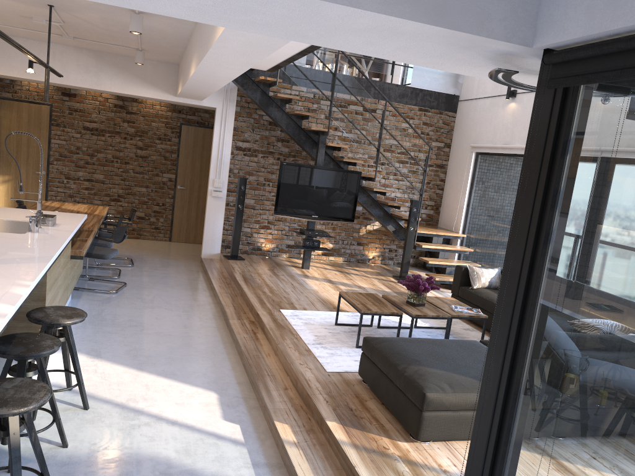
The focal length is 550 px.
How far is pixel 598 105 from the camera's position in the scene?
1717mm

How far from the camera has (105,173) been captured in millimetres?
9424

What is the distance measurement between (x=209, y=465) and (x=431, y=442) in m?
1.33

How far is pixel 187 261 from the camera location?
336 inches

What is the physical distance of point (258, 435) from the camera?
3.57m

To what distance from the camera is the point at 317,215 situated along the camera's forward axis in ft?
25.7

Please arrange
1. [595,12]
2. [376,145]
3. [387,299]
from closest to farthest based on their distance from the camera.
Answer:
[595,12] < [387,299] < [376,145]

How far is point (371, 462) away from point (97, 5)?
14.1 feet

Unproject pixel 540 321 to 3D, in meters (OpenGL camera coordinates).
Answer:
(0.77, -0.26, -1.89)

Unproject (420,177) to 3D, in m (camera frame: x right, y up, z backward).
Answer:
(1.53, 1.02, -8.16)

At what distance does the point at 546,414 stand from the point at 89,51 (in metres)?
7.52

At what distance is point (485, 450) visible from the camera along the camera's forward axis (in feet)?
6.75

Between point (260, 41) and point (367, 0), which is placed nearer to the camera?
point (367, 0)

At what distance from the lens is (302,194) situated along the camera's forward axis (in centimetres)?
770

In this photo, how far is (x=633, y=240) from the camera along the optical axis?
5.11 feet

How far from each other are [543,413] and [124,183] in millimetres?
8890

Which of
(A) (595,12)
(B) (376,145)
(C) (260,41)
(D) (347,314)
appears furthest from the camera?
(B) (376,145)

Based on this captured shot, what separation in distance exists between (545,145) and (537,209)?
0.72 feet

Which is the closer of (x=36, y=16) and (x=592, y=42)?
(x=592, y=42)

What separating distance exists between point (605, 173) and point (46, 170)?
365 inches

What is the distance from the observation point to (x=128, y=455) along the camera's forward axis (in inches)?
124

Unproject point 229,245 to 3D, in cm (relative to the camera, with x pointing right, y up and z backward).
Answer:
(-137, 2, -850)

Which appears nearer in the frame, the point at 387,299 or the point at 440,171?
the point at 387,299
